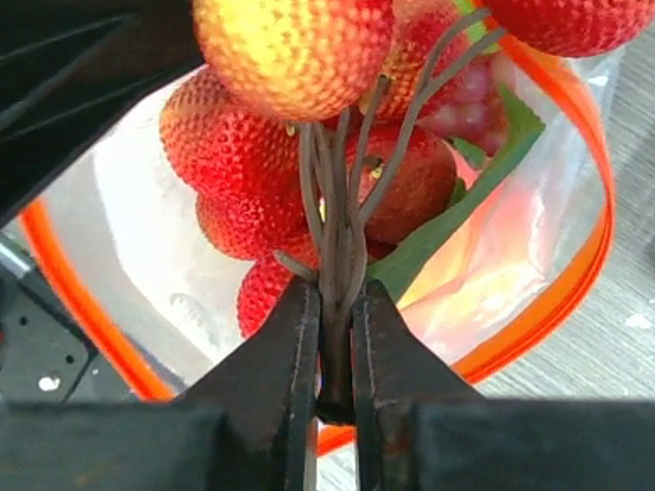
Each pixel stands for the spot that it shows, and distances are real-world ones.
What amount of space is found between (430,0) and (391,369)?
9.4cm

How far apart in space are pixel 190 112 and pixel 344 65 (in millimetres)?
55

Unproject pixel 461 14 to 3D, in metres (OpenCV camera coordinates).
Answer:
(0.031, -0.054, 0.151)

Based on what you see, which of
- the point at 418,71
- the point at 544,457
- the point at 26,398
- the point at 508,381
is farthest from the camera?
the point at 26,398

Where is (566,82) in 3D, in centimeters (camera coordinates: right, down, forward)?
(5.4, -3.7, 14.6)

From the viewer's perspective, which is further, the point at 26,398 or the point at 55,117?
the point at 26,398

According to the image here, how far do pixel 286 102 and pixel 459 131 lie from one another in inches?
2.61

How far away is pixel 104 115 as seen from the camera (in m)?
0.130

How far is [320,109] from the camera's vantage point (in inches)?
4.52

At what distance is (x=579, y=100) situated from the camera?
0.485 feet

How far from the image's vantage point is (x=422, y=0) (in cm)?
14.9

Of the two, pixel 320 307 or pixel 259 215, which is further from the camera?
pixel 259 215

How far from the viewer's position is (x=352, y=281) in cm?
13.1

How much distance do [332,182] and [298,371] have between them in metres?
0.052

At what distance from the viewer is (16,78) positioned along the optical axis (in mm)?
106

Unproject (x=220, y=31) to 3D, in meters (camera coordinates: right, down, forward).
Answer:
(-0.017, -0.034, 0.104)

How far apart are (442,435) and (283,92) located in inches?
3.22

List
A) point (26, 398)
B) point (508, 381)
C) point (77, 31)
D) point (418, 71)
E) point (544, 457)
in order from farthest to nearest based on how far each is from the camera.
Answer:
point (26, 398) → point (508, 381) → point (418, 71) → point (77, 31) → point (544, 457)

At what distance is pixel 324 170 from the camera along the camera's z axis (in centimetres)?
13.6

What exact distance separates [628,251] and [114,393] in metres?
0.314

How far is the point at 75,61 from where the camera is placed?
4.44 inches

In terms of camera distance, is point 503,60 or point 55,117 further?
point 503,60

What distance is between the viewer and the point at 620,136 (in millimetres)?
325
